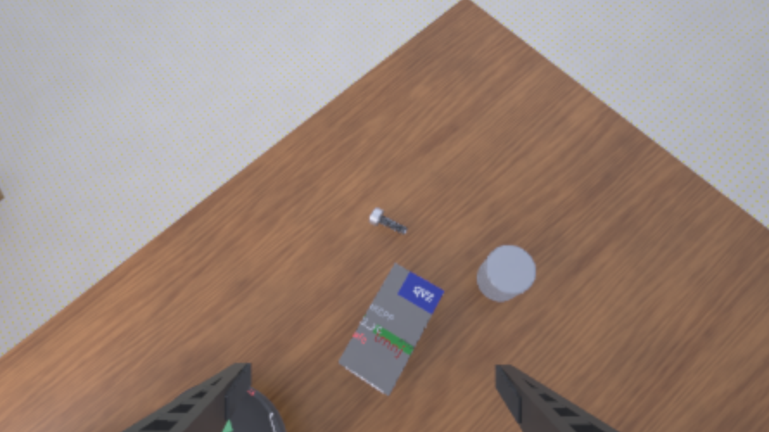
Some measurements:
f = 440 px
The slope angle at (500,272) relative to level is 1 deg.
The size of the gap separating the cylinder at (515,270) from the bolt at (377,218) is 3 in.
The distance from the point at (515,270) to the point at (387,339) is 5 in.
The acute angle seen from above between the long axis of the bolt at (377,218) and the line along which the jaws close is 28 deg.
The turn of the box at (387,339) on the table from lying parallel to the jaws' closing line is 60 deg.
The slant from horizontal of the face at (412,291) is 0 deg.
